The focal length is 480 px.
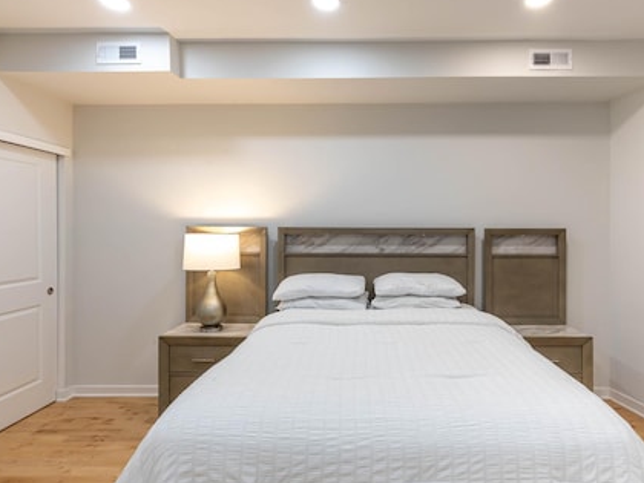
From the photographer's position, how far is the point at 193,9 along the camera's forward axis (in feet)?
8.55

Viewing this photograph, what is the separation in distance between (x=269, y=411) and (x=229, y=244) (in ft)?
6.31

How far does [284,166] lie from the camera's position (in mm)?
3608

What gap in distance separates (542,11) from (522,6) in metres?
0.14

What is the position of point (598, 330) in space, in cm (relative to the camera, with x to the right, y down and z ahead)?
(208, 67, 338)

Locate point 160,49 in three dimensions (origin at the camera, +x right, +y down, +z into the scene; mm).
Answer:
(-950, -1148, 2957)

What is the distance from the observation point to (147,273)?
12.4 feet

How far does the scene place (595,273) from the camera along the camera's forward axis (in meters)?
3.37

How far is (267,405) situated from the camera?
61.9 inches

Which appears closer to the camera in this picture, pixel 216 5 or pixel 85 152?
pixel 216 5

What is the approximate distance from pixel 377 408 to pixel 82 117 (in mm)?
3339

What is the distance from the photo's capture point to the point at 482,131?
3421 mm

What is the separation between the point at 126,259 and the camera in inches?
149

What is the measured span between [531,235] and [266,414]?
2.57 m

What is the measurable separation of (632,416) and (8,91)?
4.55m

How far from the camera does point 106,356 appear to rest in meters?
3.81

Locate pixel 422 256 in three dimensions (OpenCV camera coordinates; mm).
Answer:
(741, 112, 3407)

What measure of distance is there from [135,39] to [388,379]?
2491 millimetres

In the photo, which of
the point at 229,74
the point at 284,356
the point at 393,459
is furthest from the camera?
the point at 229,74

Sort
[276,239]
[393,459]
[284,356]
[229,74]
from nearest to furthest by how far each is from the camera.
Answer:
1. [393,459]
2. [284,356]
3. [229,74]
4. [276,239]

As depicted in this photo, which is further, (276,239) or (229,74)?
(276,239)

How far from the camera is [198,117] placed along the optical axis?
3688 mm

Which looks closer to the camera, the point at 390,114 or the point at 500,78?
the point at 500,78
